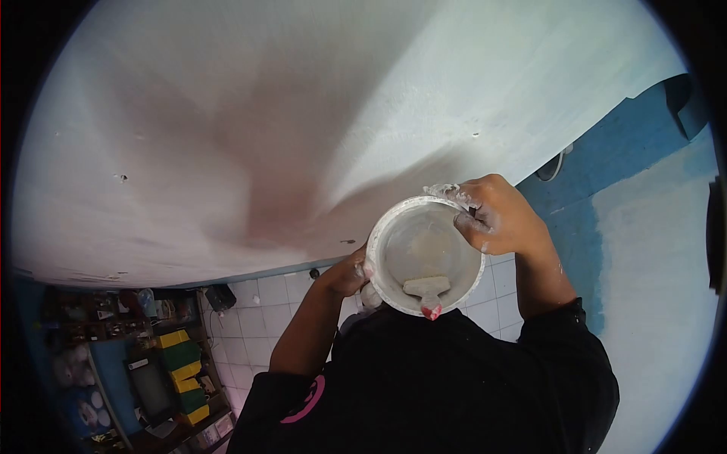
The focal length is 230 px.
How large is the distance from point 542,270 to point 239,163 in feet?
1.161

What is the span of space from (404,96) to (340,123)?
0.061 meters

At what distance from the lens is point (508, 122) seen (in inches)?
8.53

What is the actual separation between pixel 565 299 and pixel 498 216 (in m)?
0.196

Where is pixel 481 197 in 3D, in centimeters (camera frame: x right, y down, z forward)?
(11.0, -3.8, 20.8)

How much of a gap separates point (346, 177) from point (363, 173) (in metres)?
0.024

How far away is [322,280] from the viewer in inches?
12.64

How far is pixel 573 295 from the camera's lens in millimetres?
239

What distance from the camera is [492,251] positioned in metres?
0.221

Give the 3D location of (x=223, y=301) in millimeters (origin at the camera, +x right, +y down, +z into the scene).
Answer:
(-1333, 601, 1768)

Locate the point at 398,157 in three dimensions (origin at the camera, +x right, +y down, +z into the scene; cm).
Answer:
(3.7, -9.9, 28.0)

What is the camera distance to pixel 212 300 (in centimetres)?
175.8

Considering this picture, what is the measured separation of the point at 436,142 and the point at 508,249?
0.147 meters

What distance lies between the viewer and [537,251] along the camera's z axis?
205 mm

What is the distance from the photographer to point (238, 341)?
73.99 inches

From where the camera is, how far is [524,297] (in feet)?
0.936

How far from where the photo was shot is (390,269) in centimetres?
41.0
